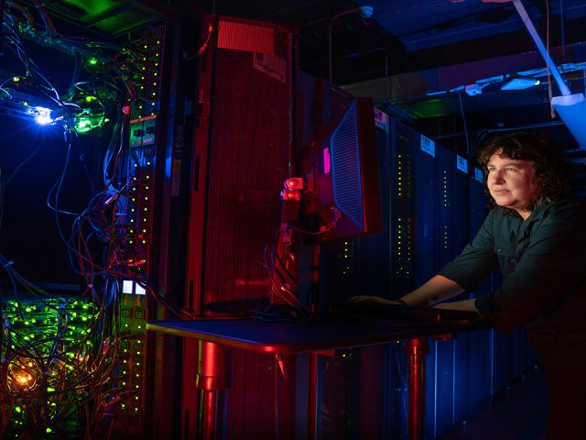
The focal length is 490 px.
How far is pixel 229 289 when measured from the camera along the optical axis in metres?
1.79

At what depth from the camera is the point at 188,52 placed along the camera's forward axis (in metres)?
1.84

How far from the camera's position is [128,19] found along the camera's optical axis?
1.85 m

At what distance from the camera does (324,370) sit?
2.17 m

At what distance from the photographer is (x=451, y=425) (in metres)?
3.32

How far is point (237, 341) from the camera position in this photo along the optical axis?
3.26 feet

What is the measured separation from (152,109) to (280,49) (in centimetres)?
59

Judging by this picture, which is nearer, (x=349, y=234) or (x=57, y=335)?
(x=349, y=234)

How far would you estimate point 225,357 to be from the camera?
1299 millimetres

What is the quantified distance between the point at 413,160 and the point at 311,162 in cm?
132

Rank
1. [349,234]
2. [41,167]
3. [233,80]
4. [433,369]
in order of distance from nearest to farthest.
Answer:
[349,234] → [233,80] → [41,167] → [433,369]

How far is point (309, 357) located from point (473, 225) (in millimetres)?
2443

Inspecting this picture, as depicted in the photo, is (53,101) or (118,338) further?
(53,101)

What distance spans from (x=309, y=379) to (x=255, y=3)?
98.7 inches

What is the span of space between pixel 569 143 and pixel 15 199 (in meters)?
6.40

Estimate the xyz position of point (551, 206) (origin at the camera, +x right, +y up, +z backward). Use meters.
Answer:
(0.87, 0.04, -1.63)

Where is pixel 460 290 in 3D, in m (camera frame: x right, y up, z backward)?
(0.68, -0.28, -1.96)

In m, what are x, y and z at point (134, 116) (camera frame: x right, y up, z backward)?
(-0.62, 0.40, -1.90)

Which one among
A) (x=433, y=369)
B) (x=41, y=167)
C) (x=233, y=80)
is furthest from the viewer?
(x=433, y=369)

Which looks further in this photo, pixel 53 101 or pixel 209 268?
pixel 53 101

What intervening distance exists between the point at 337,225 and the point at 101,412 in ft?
3.67

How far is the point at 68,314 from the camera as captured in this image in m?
2.08

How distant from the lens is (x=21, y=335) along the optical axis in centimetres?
198
